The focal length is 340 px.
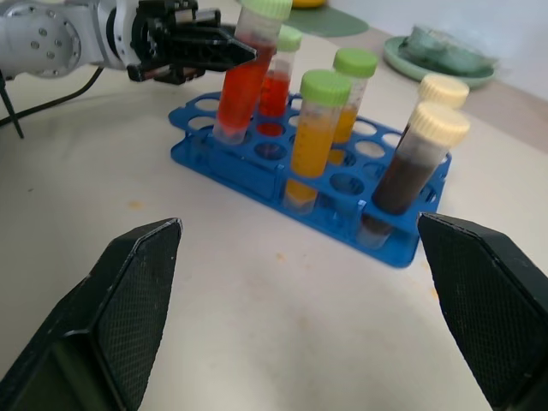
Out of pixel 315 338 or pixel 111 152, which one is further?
pixel 111 152

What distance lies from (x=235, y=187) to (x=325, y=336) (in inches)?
6.00

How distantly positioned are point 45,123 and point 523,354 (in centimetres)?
40.8

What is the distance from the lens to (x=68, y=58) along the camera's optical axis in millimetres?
274

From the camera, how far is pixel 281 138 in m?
0.305

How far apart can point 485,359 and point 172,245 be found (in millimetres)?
77

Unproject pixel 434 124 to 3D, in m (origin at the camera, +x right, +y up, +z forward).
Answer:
(0.098, 0.047, 0.201)

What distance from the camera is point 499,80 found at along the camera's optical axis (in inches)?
24.13

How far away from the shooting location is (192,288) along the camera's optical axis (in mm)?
236

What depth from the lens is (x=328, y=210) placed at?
287mm

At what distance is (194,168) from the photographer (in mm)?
325

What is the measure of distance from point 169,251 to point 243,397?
0.465 feet

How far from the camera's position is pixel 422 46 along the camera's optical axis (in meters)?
0.525

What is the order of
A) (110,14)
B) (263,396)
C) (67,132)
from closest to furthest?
(263,396) → (110,14) → (67,132)

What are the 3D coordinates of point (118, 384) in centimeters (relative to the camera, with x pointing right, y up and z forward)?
(-2.8, -3.3, 6.1)

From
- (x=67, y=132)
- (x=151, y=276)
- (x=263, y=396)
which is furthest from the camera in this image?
(x=67, y=132)

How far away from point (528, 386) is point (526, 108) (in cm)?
63.0

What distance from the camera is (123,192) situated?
0.958 feet

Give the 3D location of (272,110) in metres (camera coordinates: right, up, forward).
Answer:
(0.002, 0.090, 0.329)

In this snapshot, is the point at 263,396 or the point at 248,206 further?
the point at 248,206

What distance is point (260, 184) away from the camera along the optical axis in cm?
29.4

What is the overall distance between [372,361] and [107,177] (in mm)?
260

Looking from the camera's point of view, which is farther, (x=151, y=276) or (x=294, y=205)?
(x=294, y=205)
